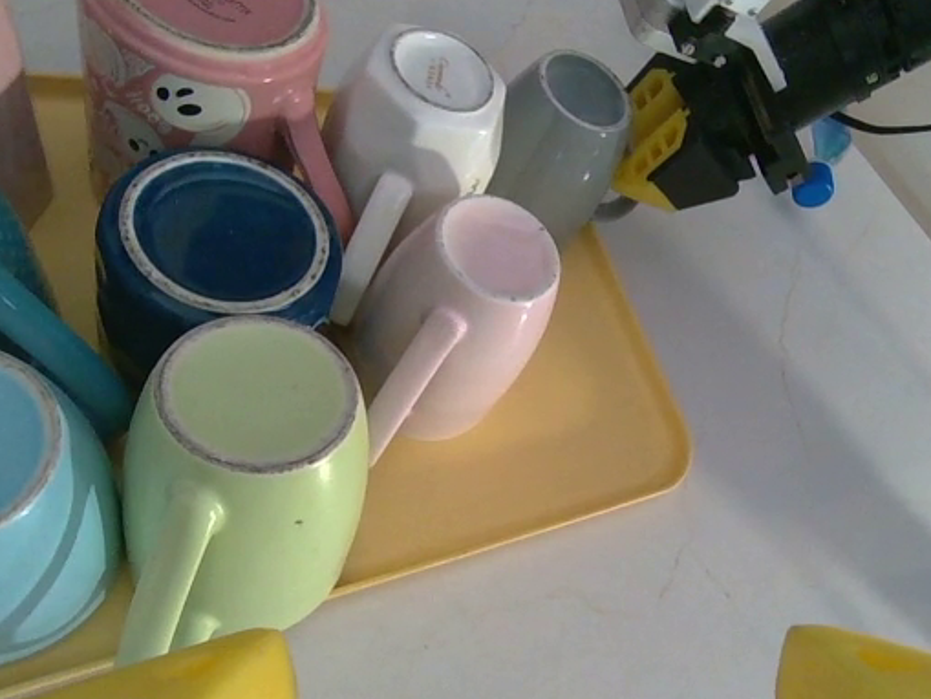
**how do i move the hand so it points straight at the pink mug at (194, 50), left/right and up/down
(in meters) Format: JSON Positive means right and down.**
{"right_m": -0.115, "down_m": -0.073}

**how far is the yellow tray at (615, 452) away from the gripper tips
(in meters) Format: JSON**
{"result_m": 0.302}

**Quick one: fingertip distance to the light green mug at (240, 489) (meters)? Format: JSON**
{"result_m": 0.130}

**How far ahead of your fingertips is the pink mug at (194, 50), counting only the way the gripper faces (meters)? Format: JSON**
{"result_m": 0.199}

